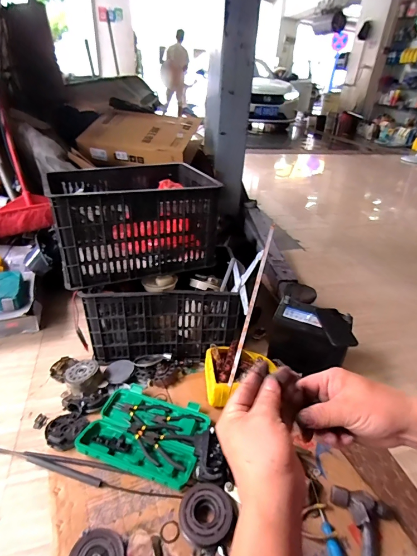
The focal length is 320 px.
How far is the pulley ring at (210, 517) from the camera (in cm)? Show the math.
Edges: (208, 483), (209, 551)
True span ≈ 14.1 cm
Span in the image = √((209 − 208)² + (551 − 483)²) = 68 px
Distance = focal length × true span ÷ span in the image = 320 × 14.1 ÷ 68 = 66.4 cm
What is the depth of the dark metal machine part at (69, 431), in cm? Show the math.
Edges: (46, 426), (87, 426)
True span ≈ 10.5 cm
Span in the image = 87 − 46 = 41 px
Distance = focal length × true span ÷ span in the image = 320 × 10.5 ÷ 41 = 82.0 cm
